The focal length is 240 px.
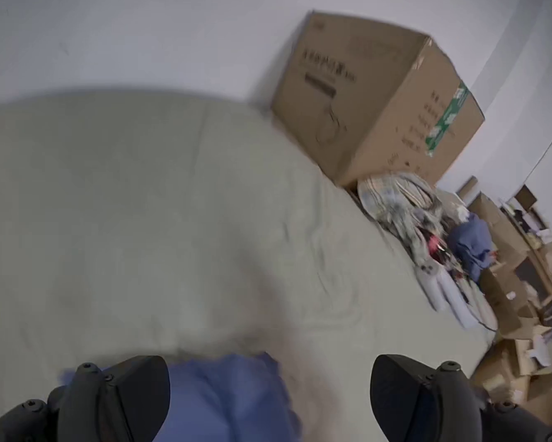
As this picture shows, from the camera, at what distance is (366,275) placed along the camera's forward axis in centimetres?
42.5

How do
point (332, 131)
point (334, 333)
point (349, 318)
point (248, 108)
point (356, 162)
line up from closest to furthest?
point (334, 333) → point (349, 318) → point (356, 162) → point (332, 131) → point (248, 108)

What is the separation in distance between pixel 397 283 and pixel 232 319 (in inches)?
14.26

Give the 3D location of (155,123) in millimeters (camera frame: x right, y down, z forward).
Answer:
(-315, -268, 542)

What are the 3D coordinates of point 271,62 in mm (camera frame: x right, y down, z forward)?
(-17, -698, 889)

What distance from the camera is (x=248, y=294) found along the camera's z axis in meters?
0.301

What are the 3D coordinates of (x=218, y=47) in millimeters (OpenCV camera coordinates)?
(-221, -698, 764)

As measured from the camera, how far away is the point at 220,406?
0.173 metres

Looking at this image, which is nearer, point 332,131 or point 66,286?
point 66,286

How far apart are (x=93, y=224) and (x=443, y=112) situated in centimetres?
89.2

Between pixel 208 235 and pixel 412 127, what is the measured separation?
0.615m

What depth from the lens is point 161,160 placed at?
0.437m

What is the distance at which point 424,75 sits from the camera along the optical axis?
448 mm

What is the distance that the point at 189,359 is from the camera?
0.695 ft

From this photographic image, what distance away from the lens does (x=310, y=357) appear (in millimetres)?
265

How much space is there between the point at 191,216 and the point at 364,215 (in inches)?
17.37

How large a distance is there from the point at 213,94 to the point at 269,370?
40.32 inches

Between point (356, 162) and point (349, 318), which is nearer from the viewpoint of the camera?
point (349, 318)

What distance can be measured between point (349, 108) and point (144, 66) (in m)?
0.769

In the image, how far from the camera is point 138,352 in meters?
0.193

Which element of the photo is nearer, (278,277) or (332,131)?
(278,277)

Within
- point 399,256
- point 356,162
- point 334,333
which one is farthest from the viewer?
point 356,162

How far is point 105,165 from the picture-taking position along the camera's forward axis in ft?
1.198
